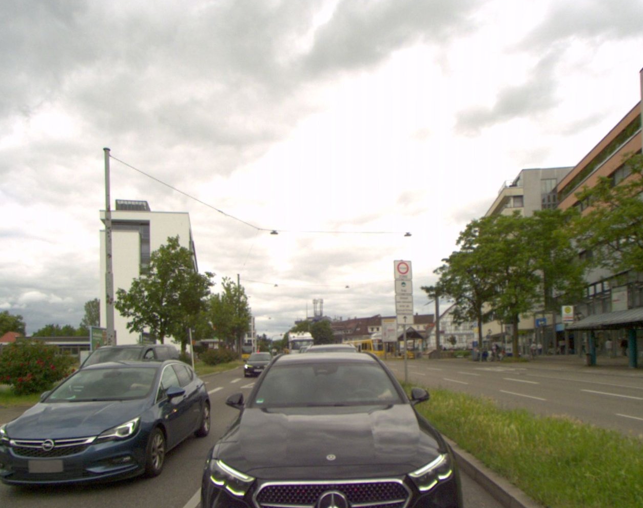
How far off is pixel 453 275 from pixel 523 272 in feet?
18.3

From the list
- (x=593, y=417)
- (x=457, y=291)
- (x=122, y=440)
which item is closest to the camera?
(x=122, y=440)

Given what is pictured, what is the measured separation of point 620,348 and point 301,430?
4774 cm

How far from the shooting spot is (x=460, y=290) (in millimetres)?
42271

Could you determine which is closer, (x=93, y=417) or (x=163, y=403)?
(x=93, y=417)

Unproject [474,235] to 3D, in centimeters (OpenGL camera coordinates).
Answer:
(1373, 137, -4324)

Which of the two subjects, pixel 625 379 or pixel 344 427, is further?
pixel 625 379

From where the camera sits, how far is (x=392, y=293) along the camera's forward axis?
1440 cm

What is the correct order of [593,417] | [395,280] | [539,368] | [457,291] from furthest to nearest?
[457,291] → [539,368] → [395,280] → [593,417]

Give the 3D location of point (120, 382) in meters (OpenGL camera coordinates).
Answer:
(-2.89, -1.84, -6.47)

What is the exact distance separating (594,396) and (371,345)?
6054 cm

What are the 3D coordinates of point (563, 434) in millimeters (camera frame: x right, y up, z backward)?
(3235, -2398, -5874)

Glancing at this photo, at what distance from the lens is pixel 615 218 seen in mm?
28384

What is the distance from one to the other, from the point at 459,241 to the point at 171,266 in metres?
25.2

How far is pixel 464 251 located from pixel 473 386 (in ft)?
98.4

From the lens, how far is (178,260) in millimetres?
28792

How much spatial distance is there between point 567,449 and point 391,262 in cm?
972

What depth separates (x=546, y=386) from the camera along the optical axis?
1814 centimetres

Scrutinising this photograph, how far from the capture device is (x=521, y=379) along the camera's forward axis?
2196cm

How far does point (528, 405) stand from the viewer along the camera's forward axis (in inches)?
495

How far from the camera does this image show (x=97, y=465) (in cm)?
463

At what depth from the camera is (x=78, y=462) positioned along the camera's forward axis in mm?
4645

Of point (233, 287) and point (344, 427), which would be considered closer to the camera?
point (344, 427)
